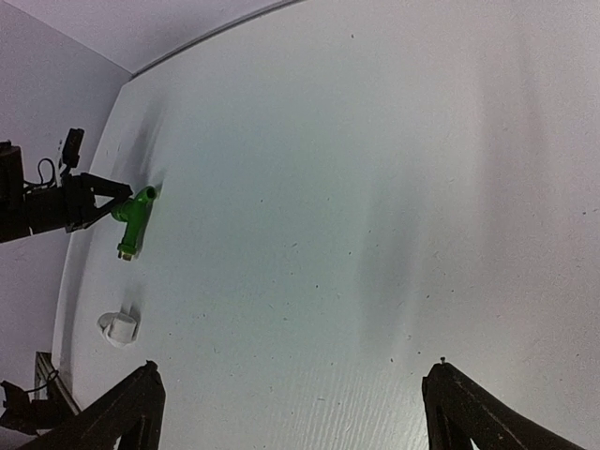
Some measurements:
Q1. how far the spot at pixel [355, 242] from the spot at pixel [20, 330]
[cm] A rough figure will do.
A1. 78cm

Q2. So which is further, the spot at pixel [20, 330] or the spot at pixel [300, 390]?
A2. The spot at pixel [20, 330]

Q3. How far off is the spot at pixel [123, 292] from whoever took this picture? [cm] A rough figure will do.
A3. 42cm

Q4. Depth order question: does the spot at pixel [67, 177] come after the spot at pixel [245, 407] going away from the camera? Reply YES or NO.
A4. YES

